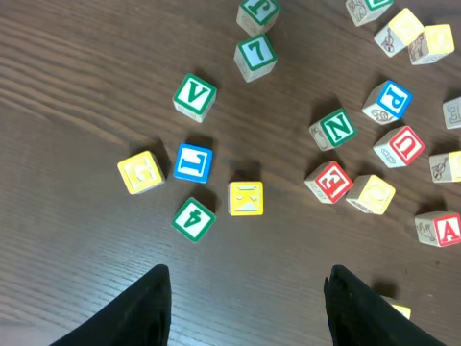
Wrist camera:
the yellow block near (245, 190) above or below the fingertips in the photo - above
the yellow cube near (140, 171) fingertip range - 20.3cm
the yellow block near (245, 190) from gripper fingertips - 18.9cm
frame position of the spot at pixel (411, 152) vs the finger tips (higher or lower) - higher
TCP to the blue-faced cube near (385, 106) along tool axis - 23.4cm
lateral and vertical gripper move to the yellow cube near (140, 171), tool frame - 9.2cm left, then 4.6cm down
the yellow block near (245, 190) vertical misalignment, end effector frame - 6.7cm down
